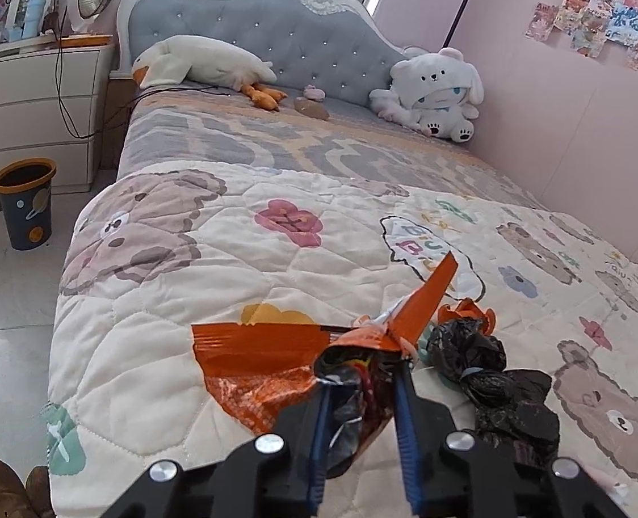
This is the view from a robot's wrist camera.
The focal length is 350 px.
**Question:** Where along the depth axis is point (593, 261), counting from the camera in centimetres?
**Answer:** Depth: 87.4 centimetres.

**Question:** Where along the depth axis is point (493, 112), counting from the camera in centimetres?
**Answer:** Depth: 181.6 centimetres.

**Question:** Where along the depth axis is point (233, 118), counting from the camera in centimetres?
**Answer:** Depth: 89.5 centimetres.

**Question:** Where along the depth axis is point (314, 479), counting from the camera in centimetres?
**Answer:** Depth: 6.6 centimetres.

**Question:** Where along the depth axis is point (567, 165), counting from the camera in centimetres?
**Answer:** Depth: 143.0 centimetres.

**Question:** Where along the depth axis is point (584, 78), counting from the camera in centimetres?
**Answer:** Depth: 125.2 centimetres.

**Question:** Point (357, 439) is how far from the camera in centimetres?
**Answer:** Looks like 9.8 centimetres.

